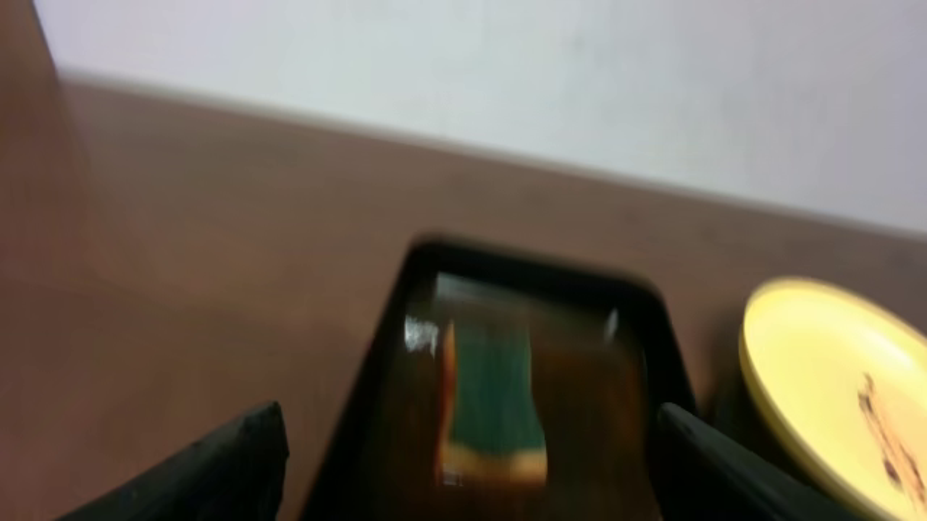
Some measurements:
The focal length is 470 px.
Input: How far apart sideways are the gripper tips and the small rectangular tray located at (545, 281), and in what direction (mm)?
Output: Laterally, the small rectangular tray located at (545, 281) lies away from the gripper tips by 60 mm to the right.
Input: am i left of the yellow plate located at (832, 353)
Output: Yes.
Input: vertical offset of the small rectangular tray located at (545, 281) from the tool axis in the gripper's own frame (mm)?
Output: The up/down move of the end effector in its own frame that lines it up with the small rectangular tray located at (545, 281) is 100 mm down.
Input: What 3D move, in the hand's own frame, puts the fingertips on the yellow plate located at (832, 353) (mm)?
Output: The hand-frame displacement from the fingertips to the yellow plate located at (832, 353) is 268 mm to the right, 139 mm down and 207 mm forward.
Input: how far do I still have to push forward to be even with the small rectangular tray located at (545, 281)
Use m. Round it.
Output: The small rectangular tray located at (545, 281) lies ahead of the gripper tips, along the gripper axis, by 0.25 m.
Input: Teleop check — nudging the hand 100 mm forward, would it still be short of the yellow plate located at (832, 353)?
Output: Yes.
